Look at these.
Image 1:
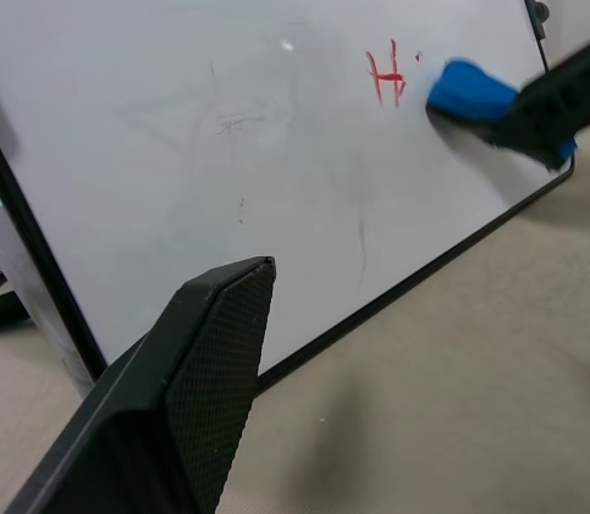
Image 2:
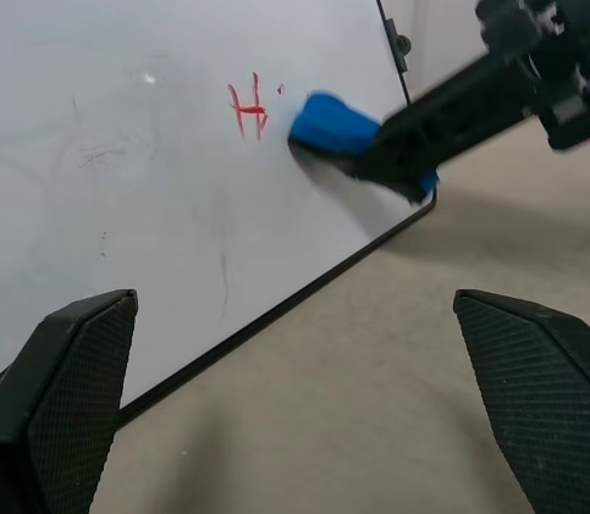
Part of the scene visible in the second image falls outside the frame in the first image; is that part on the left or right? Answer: right
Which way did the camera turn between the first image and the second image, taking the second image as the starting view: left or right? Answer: left
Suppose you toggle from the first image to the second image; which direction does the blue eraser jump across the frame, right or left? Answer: left
